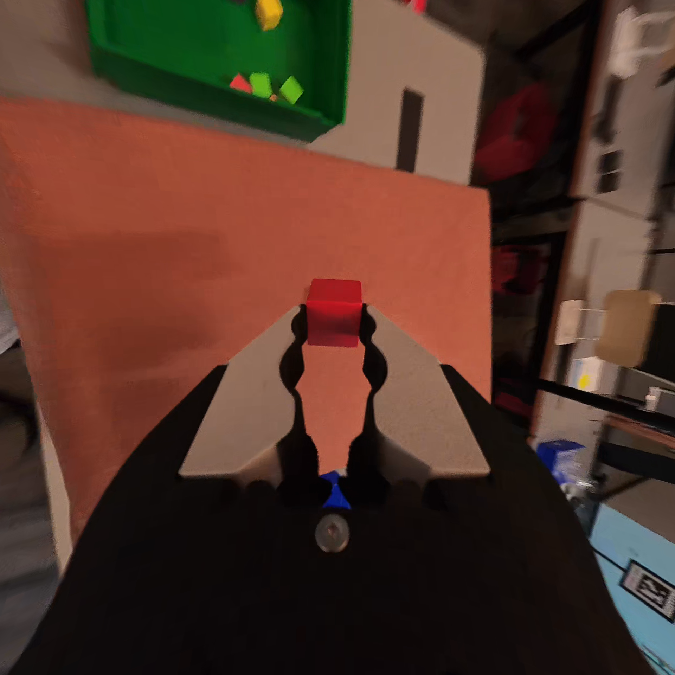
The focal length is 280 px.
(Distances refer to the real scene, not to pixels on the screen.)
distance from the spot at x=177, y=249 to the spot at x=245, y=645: 0.20 m.
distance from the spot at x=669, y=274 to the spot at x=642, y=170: 3.14 m.
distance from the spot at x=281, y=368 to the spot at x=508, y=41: 2.90 m.
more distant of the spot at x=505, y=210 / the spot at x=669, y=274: The spot at x=669, y=274.
